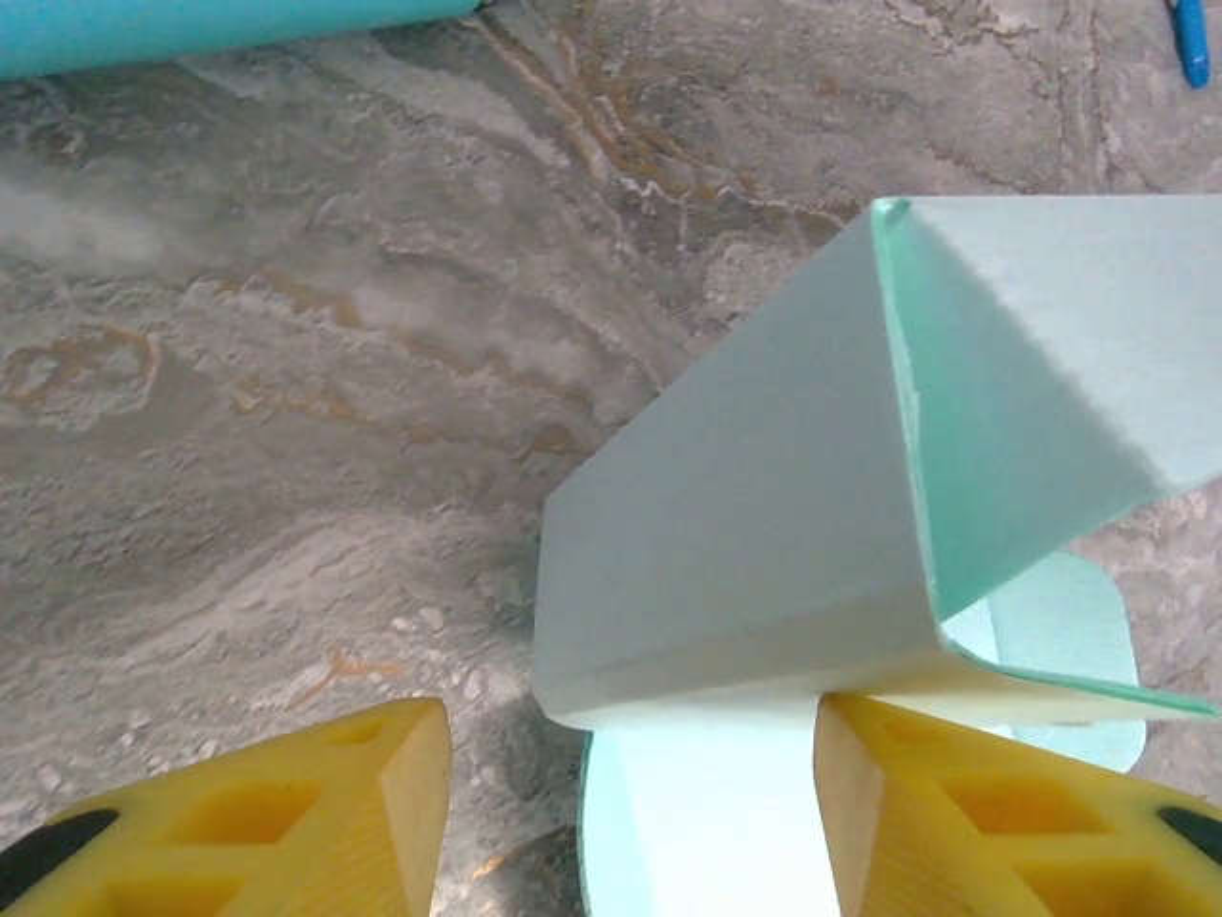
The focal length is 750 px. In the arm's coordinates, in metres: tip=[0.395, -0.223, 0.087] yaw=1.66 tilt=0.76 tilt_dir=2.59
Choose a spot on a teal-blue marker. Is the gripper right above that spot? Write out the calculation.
Teal-blue marker: at (212, 29)
Spot straight below the gripper: (462, 670)
Gap right in the image: about -0.053 m
Gap up in the image: about 0.109 m
Image right, in the arm's axes = (cos(yaw), sin(yaw)) = (cos(1.66), sin(1.66)) = (-0.089, 0.996)
Image up, in the arm's axes = (-sin(yaw), cos(yaw)) = (-0.996, -0.089)
Move = gap right * image right + gap up * image up = -0.053 * (-0.089, 0.996) + 0.109 * (-0.996, -0.089) = (-0.104, -0.062) m
Goal = tip + move = (0.395, -0.223) + (-0.104, -0.062) = (0.291, -0.285) m
Length of the move = sqrt((-0.104)^2 + (-0.062)^2) = 0.121 m
Lined up (within 0.02 m)? 0.121 >= 0.02, so no
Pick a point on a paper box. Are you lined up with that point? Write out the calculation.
Paper box: at (764, 518)
Spot straight below the gripper: (462, 670)
Gap right in the image: about 0.009 m
Gap up in the image: about 0.027 m
Image right, in the arm's axes = (cos(yaw), sin(yaw)) = (cos(1.66), sin(1.66)) = (-0.089, 0.996)
Image up, in the arm's axes = (-sin(yaw), cos(yaw)) = (-0.996, -0.089)
Move = gap right * image right + gap up * image up = 0.009 * (-0.089, 0.996) + 0.027 * (-0.996, -0.089) = (-0.028, 0.007) m
Goal = tip + move = (0.395, -0.223) + (-0.028, 0.007) = (0.367, -0.216) m
Length of the move = sqrt((-0.028)^2 + 0.007^2) = 0.029 m
Lined up (within 0.02 m)? 0.029 >= 0.02, so no
